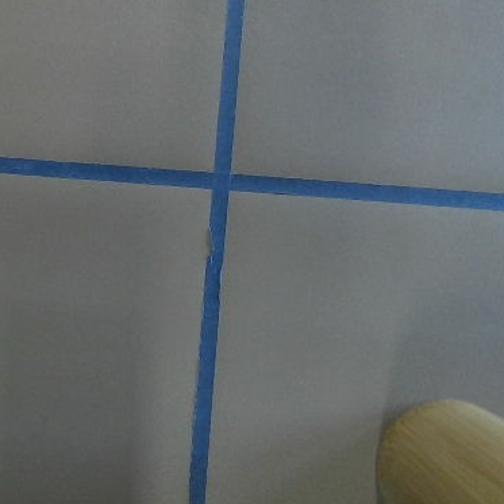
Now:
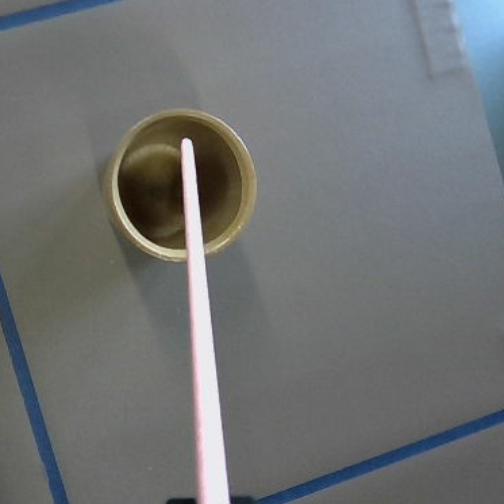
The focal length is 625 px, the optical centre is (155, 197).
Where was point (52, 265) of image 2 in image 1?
[268, 493]
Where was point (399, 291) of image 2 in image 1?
out of view
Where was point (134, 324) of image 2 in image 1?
out of view
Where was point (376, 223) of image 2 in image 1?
out of view
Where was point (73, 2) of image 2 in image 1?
[409, 191]
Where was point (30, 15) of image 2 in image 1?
[351, 190]
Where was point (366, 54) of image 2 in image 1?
out of view
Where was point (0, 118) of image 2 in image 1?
[273, 296]
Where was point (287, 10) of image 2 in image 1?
out of view
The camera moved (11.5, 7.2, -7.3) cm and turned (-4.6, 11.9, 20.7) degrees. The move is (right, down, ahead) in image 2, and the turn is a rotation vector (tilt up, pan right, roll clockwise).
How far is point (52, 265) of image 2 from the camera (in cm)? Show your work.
In image 1: (268, 493)
Lens distortion: small
Without the rotation = (268, 493) rotated by (4.6, -11.9, -20.7) degrees = (221, 394)
Shift in x = 221 − 52 = 169 px
Pixels from centre = 221 − 155 = 66 px
Depth = (focal length × move right − pixels from centre × move ahead) ÷ shift = (625 × 11.5 − 66 × (-7.3)) ÷ 169 = (7187.5 − (-481.8)) ÷ 169 = 7669.3 ÷ 169 = 45.4 cm
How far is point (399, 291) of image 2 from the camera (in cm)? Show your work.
In image 1: out of view, so can't triangulate
Depth ≈ 48.7 cm
